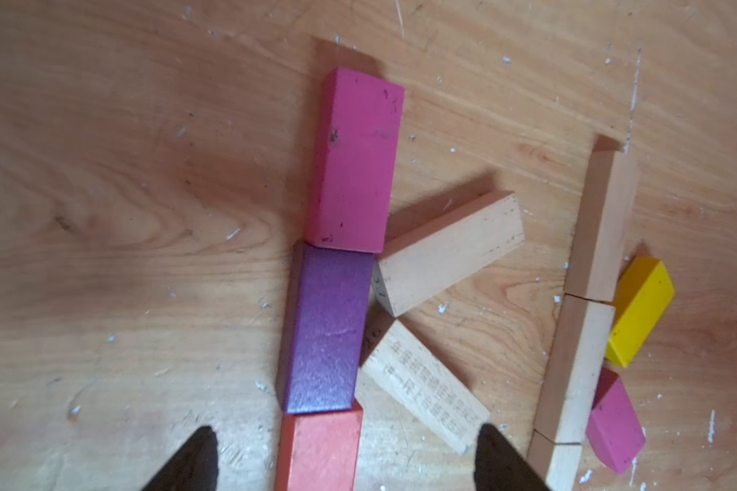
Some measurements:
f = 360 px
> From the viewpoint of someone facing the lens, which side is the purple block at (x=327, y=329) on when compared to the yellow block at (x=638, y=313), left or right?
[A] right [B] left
[A]
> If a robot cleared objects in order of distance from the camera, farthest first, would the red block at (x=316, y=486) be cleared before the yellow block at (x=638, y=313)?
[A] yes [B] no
[B]
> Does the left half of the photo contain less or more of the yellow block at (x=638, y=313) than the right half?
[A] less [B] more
[A]
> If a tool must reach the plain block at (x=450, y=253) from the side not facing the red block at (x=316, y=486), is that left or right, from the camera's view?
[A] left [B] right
[B]
